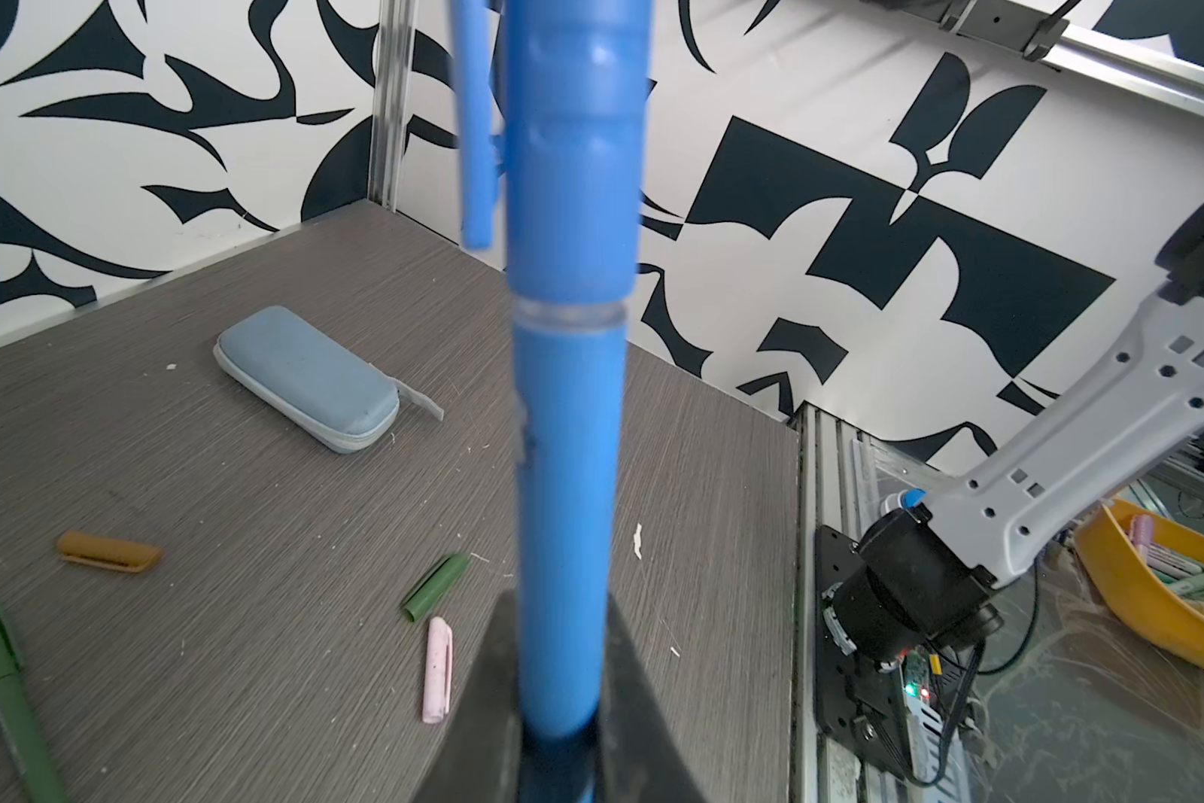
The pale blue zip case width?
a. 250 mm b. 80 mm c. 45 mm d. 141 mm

b

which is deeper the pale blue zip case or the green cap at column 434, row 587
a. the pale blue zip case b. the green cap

a

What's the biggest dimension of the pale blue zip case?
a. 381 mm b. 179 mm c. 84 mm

b

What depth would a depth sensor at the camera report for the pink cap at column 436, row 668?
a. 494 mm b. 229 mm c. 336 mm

c

